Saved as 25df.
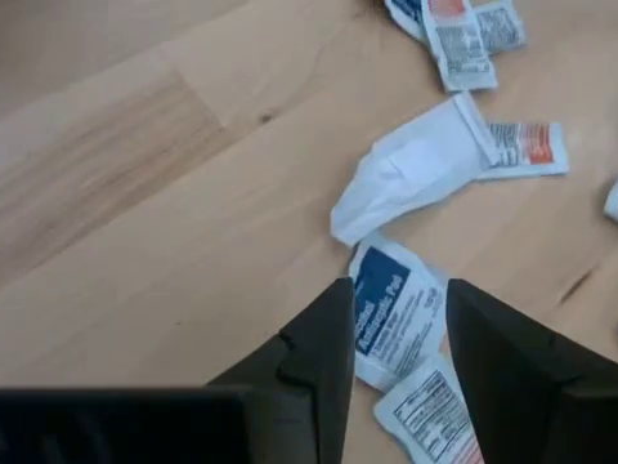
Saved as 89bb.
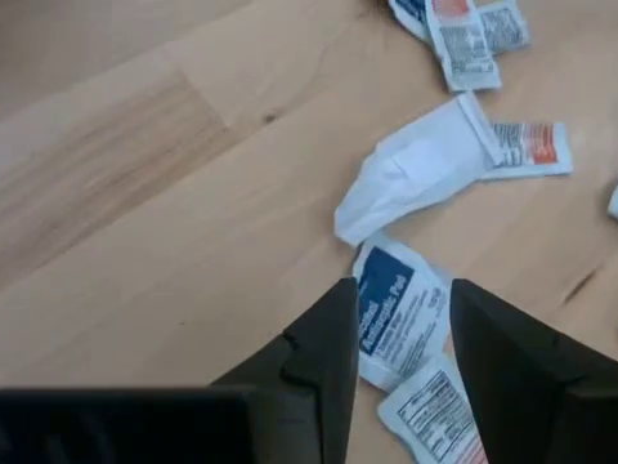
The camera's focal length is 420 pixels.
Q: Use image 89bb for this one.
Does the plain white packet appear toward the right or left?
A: Right.
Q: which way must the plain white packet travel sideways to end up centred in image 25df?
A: Left.
